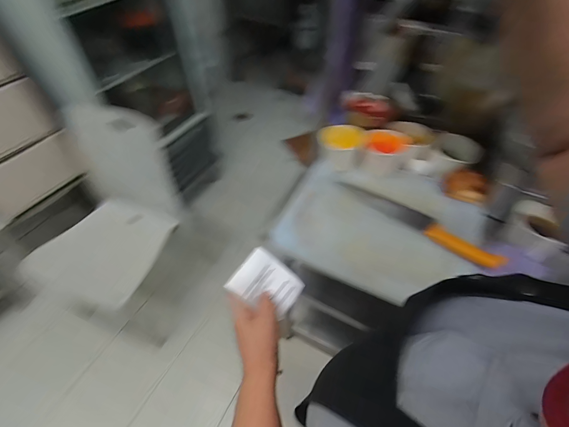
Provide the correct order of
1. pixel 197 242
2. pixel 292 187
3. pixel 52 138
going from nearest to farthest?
pixel 52 138, pixel 197 242, pixel 292 187

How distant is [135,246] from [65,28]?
787mm

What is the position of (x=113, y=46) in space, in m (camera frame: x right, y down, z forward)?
(-0.666, -0.650, 1.171)

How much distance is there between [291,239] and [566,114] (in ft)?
1.512

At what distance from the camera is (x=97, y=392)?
120.5cm

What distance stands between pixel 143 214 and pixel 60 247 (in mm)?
314

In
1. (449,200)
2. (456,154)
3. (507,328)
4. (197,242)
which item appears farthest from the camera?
(197,242)

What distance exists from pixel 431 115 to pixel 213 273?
124.9 centimetres

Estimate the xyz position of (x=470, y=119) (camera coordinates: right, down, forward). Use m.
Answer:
(0.500, -0.253, 0.807)

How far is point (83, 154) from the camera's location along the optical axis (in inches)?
42.54

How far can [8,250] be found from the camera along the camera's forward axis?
4.005ft

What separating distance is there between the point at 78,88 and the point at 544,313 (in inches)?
51.22

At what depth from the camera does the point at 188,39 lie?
1.257m

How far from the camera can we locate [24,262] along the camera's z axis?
109.8 centimetres

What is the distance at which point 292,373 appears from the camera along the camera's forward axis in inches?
48.11

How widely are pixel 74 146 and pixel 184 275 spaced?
756 mm

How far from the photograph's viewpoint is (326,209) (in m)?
0.686

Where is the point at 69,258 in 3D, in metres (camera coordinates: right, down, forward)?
(-0.832, 0.175, 1.161)

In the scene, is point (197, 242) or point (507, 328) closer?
point (507, 328)

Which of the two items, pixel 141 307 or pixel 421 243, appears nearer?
pixel 421 243

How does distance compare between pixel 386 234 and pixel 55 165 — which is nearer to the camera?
pixel 386 234

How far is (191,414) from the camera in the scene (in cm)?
126.9

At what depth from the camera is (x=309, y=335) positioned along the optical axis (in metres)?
1.181
